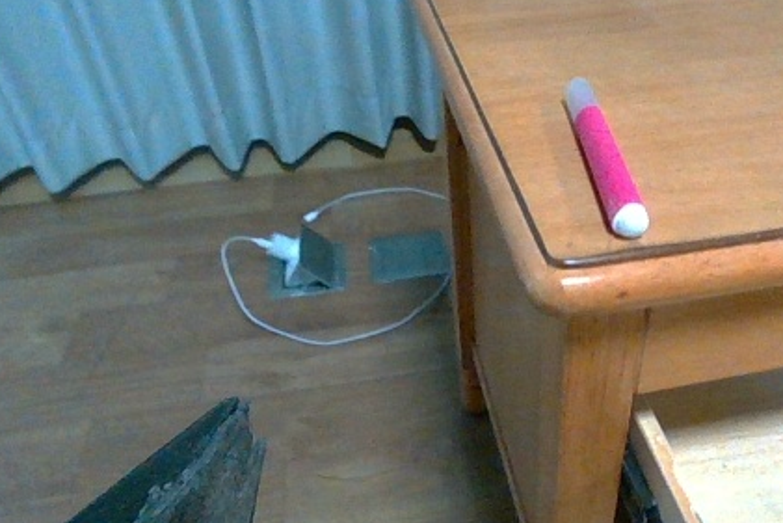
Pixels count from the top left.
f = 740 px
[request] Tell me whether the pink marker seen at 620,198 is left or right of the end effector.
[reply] right
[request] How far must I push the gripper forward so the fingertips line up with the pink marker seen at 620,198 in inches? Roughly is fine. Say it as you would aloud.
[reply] eight inches
